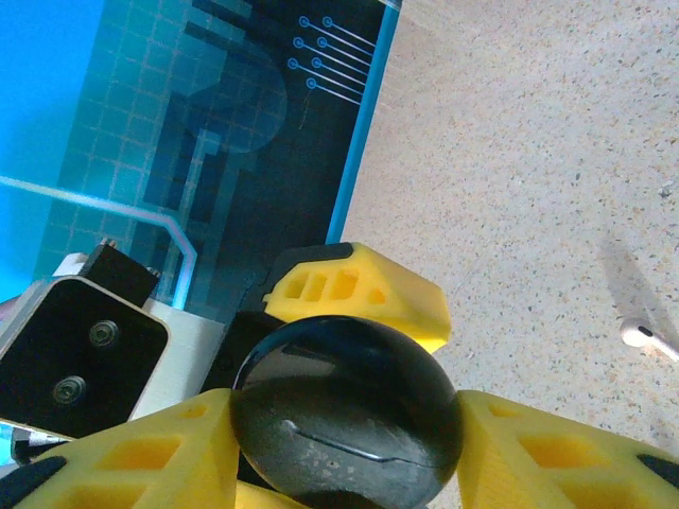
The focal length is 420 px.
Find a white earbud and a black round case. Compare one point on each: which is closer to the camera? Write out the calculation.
White earbud: pixel (647, 337), depth ≈ 23.0 cm
Black round case: pixel (345, 408), depth ≈ 7.5 cm
Comparison: 7.5 < 23.0
Answer: black round case
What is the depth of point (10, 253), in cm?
56.4
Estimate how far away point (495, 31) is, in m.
0.436
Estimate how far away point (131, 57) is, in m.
0.602
